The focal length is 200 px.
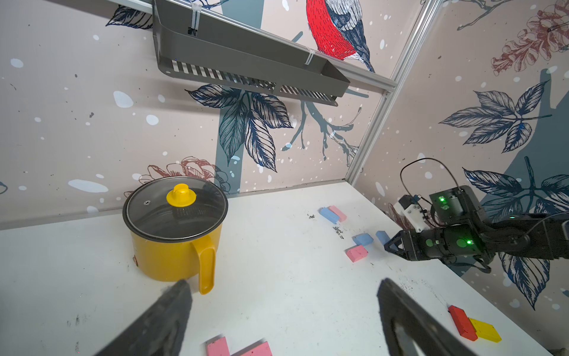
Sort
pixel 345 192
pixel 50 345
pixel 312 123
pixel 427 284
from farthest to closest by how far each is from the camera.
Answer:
1. pixel 345 192
2. pixel 312 123
3. pixel 427 284
4. pixel 50 345

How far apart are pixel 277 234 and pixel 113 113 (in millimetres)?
450

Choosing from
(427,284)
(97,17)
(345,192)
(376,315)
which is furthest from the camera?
(345,192)

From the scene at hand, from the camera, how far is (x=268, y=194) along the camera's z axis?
68.7 centimetres

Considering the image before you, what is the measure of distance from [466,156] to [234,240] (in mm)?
725

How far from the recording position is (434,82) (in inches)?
26.63

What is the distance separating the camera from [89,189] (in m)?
0.451

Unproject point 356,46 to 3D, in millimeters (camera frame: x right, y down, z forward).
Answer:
(234, -379, 636)

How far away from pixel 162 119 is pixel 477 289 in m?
1.016

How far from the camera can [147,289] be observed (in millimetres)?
355

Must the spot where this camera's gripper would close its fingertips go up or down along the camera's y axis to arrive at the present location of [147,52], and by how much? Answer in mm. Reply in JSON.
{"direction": "up", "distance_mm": 273}

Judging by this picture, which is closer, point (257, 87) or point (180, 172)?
point (257, 87)

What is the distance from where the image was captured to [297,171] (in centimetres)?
79.4

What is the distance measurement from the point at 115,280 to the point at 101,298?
0.098ft

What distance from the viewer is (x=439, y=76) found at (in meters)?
0.665

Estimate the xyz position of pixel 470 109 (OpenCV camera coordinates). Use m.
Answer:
(0.564, -0.182, 0.601)

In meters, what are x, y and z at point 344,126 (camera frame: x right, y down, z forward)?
(0.247, -0.180, 0.803)

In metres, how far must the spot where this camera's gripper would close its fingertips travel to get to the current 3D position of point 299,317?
0.362

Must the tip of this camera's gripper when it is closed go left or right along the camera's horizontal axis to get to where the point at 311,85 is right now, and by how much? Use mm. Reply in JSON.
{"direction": "right", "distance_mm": 60}

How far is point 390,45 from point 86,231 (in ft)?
3.239

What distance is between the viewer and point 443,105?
659mm

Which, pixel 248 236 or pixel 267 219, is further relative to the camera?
pixel 267 219

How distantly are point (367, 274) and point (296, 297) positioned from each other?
0.712 ft

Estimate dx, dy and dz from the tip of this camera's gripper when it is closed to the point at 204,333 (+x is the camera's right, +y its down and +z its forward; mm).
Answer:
(-129, 194, 232)

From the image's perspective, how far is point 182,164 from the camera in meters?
0.538

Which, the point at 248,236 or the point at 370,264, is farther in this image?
the point at 370,264

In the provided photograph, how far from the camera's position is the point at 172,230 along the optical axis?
32.0cm
